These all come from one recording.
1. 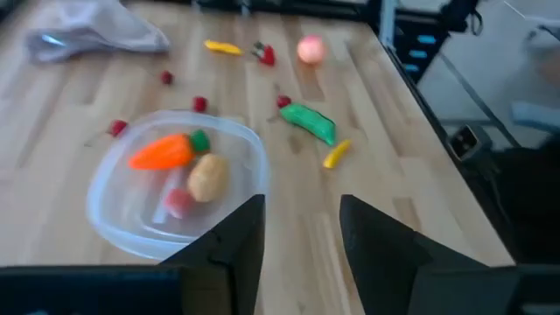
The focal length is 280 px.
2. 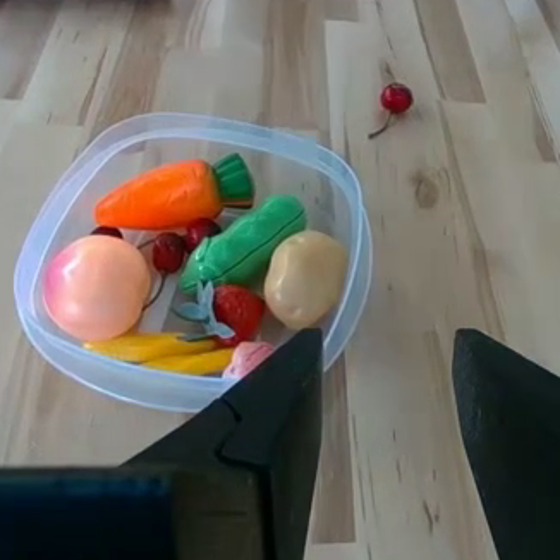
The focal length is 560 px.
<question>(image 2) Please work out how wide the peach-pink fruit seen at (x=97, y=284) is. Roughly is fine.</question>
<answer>Approx. 2 inches.</answer>
